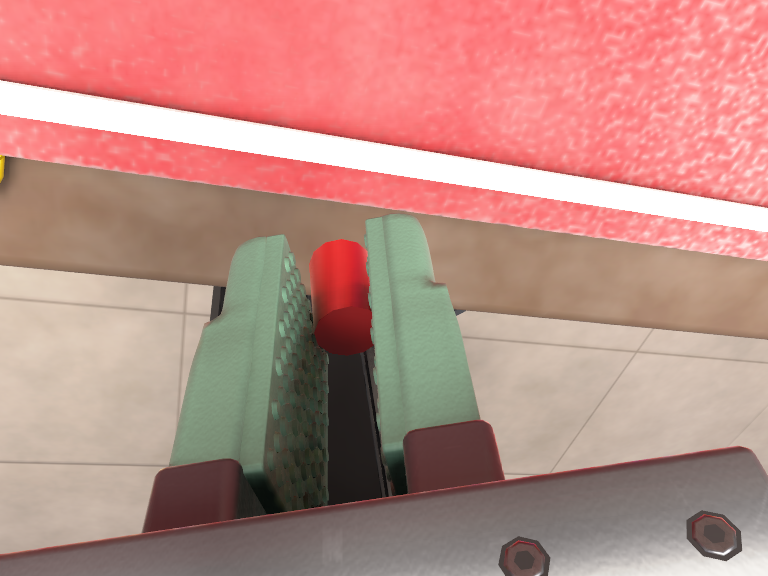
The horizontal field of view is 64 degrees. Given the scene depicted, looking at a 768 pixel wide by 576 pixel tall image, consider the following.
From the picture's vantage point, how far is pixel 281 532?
6.5 cm

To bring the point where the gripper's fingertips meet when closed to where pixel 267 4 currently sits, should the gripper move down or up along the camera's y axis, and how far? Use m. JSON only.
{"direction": "up", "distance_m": 0.102}

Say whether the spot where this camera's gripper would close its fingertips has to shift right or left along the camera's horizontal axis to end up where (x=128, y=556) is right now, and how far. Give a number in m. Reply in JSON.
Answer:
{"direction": "left", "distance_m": 0.019}

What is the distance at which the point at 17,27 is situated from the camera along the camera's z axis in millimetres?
214

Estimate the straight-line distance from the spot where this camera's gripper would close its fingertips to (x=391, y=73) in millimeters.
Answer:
141

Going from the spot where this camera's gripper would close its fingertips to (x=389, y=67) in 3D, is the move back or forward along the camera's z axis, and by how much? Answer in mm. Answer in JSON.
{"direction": "forward", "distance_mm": 110}

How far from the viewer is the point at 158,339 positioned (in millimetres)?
1324

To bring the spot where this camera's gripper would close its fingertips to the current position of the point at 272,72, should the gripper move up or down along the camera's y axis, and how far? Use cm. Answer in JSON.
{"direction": "up", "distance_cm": 8.4}

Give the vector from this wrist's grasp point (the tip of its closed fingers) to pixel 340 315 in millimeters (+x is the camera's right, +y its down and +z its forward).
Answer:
(0, 4, -9)

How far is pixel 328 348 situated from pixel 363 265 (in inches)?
0.77

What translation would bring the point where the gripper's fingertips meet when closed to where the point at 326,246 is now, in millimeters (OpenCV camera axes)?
(-4, -11, 5)

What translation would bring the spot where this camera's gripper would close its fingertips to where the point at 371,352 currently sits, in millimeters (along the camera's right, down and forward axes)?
(-10, 91, 754)

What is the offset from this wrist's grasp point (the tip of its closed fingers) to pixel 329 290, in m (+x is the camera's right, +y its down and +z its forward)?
(-0.003, -0.001, -0.006)

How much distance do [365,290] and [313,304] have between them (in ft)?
0.038

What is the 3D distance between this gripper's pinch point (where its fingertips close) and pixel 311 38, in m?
0.138

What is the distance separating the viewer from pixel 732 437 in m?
1.913

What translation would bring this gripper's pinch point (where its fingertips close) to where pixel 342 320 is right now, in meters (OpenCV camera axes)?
(0.000, 0.005, -0.008)

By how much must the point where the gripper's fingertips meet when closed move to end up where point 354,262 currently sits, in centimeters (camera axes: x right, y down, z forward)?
(0.2, -0.7, 0.1)

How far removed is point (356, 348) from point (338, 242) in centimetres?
2.4

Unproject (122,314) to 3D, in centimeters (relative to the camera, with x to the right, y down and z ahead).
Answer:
(-53.5, 5.4, 126.6)
